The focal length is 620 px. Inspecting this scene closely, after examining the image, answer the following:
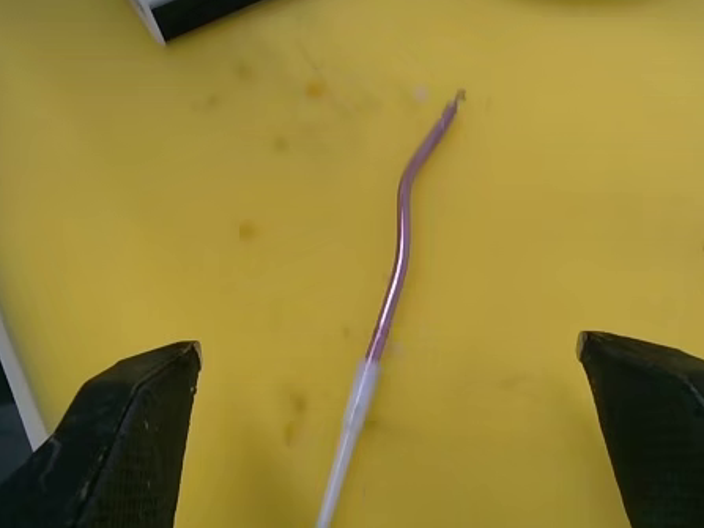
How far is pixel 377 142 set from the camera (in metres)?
0.175

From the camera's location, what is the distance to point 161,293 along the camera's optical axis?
15.3 cm

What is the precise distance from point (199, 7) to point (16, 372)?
0.114 m

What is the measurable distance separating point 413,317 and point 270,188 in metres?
0.053

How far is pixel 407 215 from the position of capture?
0.513ft

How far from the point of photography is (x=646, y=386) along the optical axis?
8.3cm

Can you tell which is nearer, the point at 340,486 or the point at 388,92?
the point at 340,486

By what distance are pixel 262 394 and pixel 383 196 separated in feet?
0.203

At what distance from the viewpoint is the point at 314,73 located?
18.6cm

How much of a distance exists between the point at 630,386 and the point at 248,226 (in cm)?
10.4

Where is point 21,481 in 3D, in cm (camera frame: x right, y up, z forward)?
(-3.4, -2.2, 6.1)

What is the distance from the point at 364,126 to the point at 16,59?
109 mm

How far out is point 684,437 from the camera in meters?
0.073

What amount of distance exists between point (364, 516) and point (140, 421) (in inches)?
2.84

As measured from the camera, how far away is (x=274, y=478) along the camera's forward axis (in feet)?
0.437

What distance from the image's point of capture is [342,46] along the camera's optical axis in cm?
19.1

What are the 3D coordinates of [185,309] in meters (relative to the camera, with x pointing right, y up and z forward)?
(-0.041, -0.011, 0.151)

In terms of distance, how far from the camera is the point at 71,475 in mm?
62

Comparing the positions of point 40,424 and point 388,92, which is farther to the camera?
point 388,92

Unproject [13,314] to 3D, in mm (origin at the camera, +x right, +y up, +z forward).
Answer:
(-85, -13, 152)

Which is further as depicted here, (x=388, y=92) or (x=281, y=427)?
(x=388, y=92)
